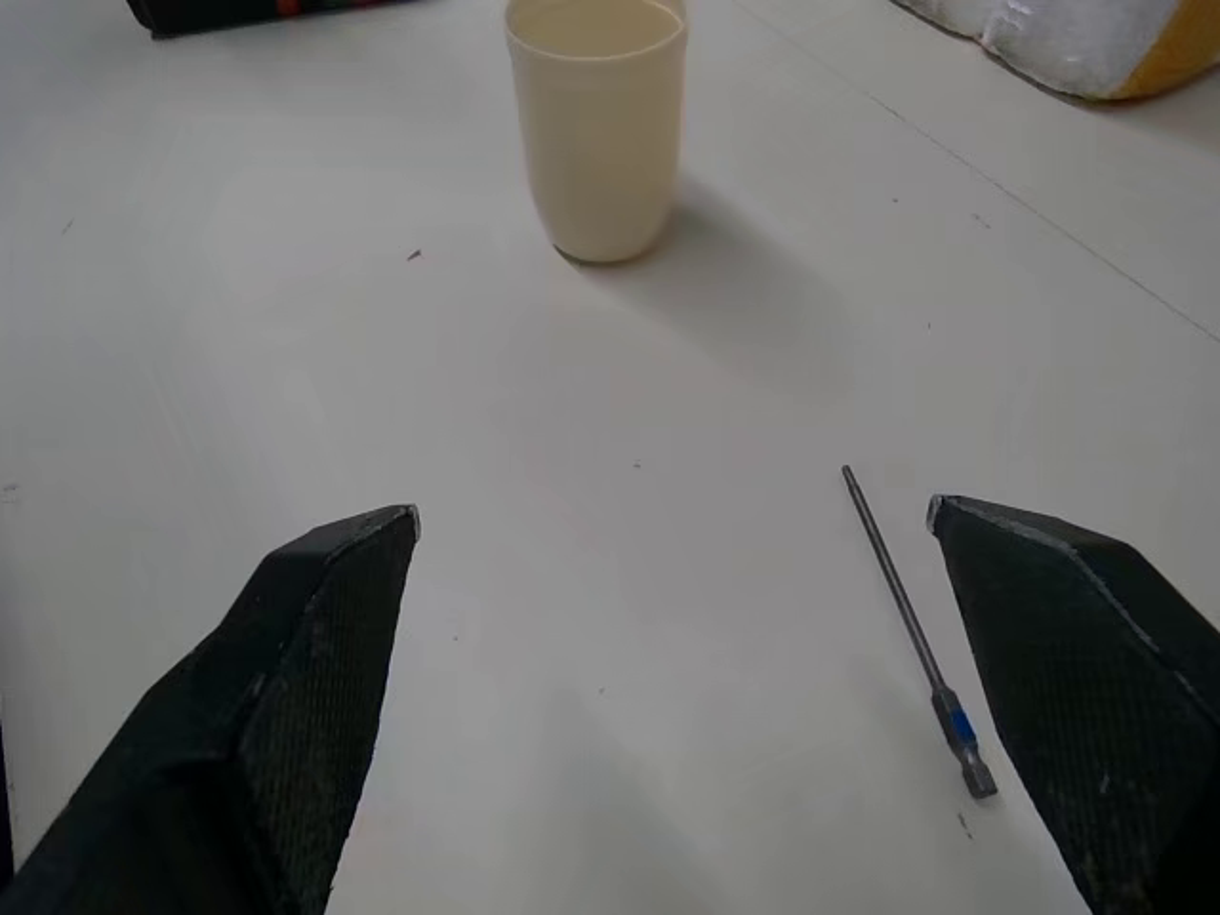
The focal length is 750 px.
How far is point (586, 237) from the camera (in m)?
0.277
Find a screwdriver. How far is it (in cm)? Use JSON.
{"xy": [950, 715], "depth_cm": 18.9}
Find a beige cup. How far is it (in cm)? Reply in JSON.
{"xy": [599, 65], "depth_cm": 22.1}
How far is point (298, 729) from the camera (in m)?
0.065
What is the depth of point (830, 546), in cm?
22.2
